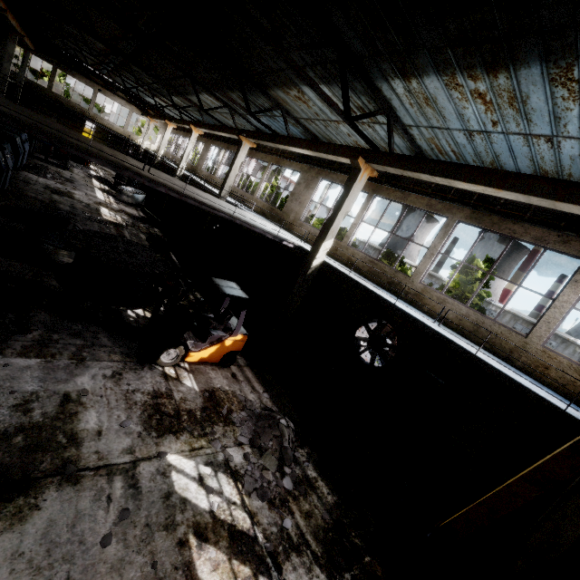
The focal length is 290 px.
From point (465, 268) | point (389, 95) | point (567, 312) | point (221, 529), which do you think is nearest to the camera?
point (221, 529)

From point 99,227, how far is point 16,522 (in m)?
14.4

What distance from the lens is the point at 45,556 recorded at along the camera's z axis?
3.54 m

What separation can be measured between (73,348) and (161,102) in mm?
36747

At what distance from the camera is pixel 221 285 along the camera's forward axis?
324 inches

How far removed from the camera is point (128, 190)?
22.5m

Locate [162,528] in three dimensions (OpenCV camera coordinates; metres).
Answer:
(-1.92, 3.60, 4.37)

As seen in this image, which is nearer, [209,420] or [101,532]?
[101,532]

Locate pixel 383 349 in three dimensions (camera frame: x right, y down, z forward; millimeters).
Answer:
(3727, 2359, 11523)

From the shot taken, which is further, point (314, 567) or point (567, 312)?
point (567, 312)

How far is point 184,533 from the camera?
4.45 meters

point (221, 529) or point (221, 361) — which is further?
point (221, 361)

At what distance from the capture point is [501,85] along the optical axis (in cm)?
648

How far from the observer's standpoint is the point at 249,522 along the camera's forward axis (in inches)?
199

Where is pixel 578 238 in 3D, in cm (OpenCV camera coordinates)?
(809, -143, 812)

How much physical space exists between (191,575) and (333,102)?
35.2 ft

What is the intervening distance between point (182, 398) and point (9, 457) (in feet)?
10.2

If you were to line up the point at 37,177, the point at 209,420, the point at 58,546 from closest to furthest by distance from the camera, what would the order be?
the point at 58,546 < the point at 209,420 < the point at 37,177

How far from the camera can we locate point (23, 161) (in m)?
18.0

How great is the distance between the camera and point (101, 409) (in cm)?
568

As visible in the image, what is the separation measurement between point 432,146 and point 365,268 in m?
5.25

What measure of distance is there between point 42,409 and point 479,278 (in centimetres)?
2900

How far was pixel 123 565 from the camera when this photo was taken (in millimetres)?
3797
